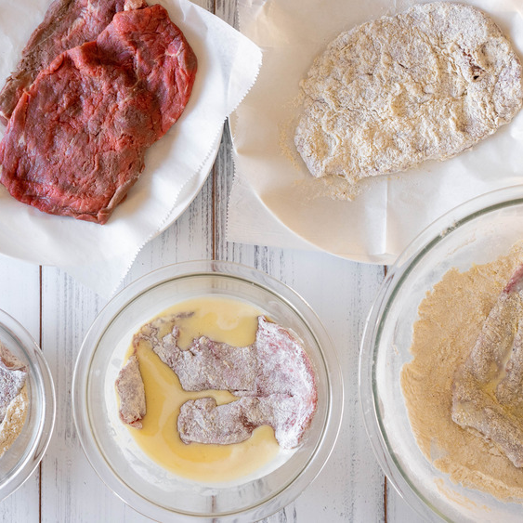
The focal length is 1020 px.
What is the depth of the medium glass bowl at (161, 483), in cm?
71.6
